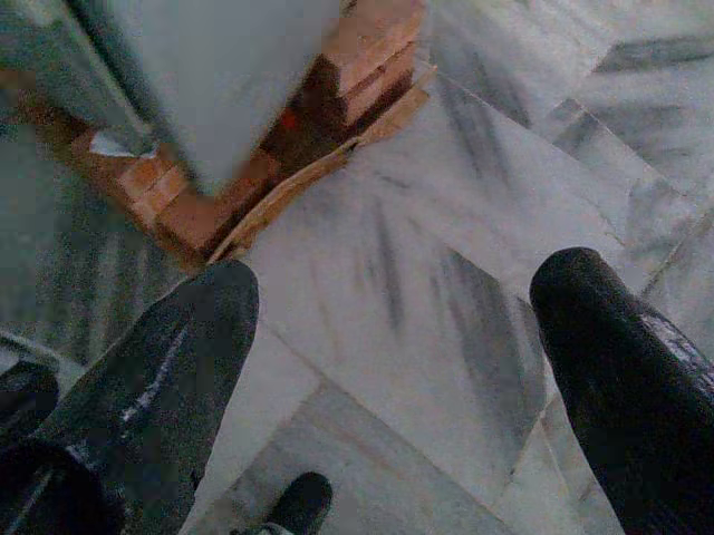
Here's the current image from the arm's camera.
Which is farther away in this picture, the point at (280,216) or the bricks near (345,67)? point at (280,216)
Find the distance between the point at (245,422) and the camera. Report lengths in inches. 26.4
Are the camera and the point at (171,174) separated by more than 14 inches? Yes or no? yes
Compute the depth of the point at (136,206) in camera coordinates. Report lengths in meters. 0.656
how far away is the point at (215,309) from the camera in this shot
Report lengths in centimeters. 8.1
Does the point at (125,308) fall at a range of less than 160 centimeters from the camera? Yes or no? yes
